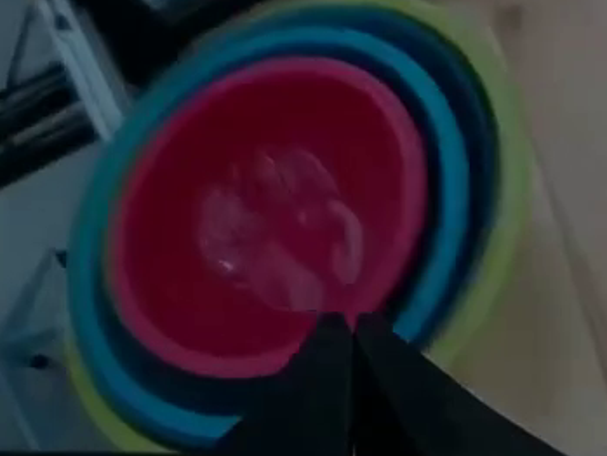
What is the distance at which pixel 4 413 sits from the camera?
137.2 centimetres

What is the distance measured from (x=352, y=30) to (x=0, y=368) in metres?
1.539

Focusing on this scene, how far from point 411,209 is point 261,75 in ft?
0.264

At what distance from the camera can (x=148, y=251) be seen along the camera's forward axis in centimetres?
20.5

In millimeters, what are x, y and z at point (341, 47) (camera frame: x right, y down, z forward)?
(14, -66, 210)

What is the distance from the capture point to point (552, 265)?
0.221 metres

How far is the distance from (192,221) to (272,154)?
0.131ft

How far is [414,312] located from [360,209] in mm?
45

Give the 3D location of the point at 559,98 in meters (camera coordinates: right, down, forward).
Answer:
(0.112, -0.057, 0.250)

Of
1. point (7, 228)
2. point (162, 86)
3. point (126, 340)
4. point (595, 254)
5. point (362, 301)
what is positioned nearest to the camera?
point (362, 301)

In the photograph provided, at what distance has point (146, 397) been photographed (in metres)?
0.180

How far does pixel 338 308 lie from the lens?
0.174m

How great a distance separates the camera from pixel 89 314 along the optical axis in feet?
0.672

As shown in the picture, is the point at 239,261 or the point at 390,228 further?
the point at 239,261

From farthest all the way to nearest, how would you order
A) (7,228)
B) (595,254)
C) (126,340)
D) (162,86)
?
(7,228)
(162,86)
(595,254)
(126,340)

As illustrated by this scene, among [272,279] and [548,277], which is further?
[548,277]

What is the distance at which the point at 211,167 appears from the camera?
21.9cm

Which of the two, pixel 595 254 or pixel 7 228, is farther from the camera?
pixel 7 228

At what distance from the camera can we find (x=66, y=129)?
0.421 metres

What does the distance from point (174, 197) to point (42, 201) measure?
1753 mm

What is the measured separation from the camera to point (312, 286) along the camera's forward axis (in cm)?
18.6

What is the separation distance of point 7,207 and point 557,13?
1938mm

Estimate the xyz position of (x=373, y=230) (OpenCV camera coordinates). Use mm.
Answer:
(22, 1, 182)
